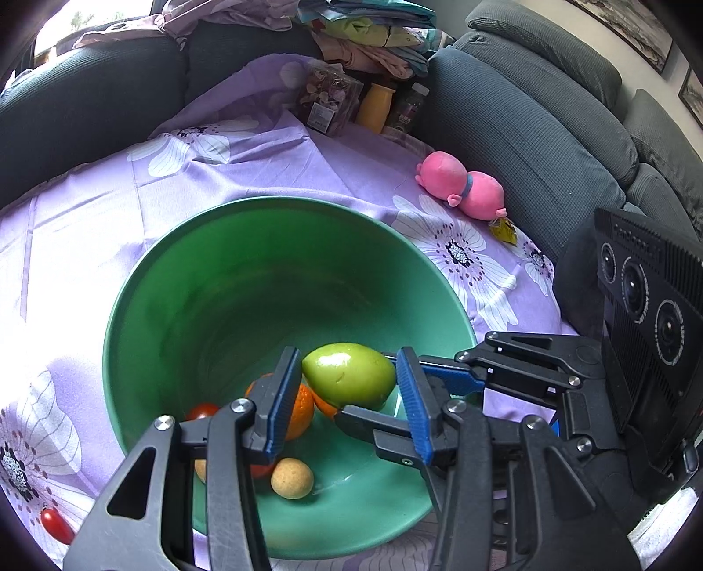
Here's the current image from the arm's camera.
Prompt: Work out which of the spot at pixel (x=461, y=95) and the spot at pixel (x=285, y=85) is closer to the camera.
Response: The spot at pixel (x=285, y=85).

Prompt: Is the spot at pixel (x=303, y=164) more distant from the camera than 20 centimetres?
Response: Yes.

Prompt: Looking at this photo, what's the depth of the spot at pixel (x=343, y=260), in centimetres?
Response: 20.3 centimetres.

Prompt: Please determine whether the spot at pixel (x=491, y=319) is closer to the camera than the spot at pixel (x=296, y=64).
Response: Yes.

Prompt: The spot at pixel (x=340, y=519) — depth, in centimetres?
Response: 10.3 centimetres.

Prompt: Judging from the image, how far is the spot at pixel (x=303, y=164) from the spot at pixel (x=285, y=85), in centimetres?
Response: 21.8 centimetres.

